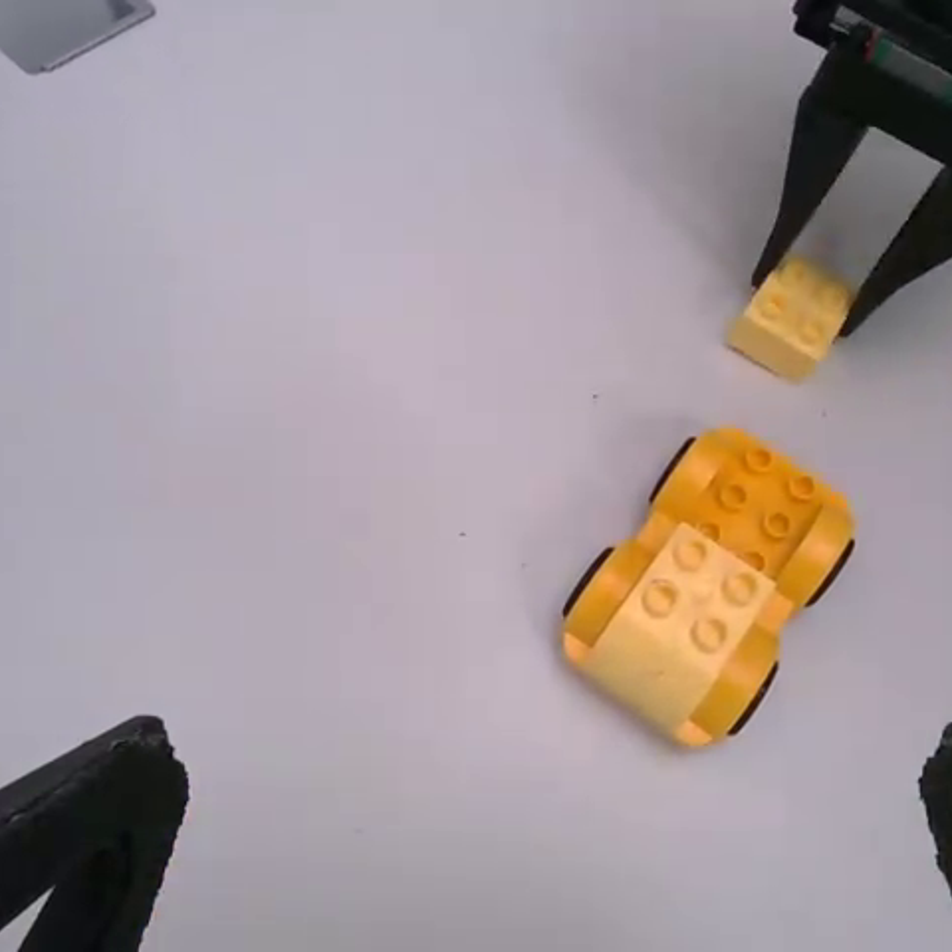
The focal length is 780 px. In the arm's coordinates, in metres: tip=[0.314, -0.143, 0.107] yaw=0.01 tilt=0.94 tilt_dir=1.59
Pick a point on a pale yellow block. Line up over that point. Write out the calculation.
Pale yellow block: pixel (673, 619)
Going straight down, the gripper lands at: (554, 836)
Gap right in the picture ≈ 0.033 m
Gap up in the picture ≈ 0.052 m
Picture right, in the arm's axes = (cos(yaw), sin(yaw)) = (cos(0.01), sin(0.01)) = (1.000, 0.010)
Picture up, in the arm's axes = (-sin(yaw), cos(yaw)) = (-0.010, 1.000)
Move = gap right × picture right + gap up × picture up = 0.033 × (1.000, 0.010) + 0.052 × (-0.010, 1.000) = (0.032, 0.052) m
New position = tip + move = (0.314, -0.143) + (0.032, 0.052) = (0.346, -0.091) m
Length of the move = √(0.032² + 0.052²) = 0.061 m
Lined up already (within 0.02 m)? 0.061 ≥ 0.02, so no
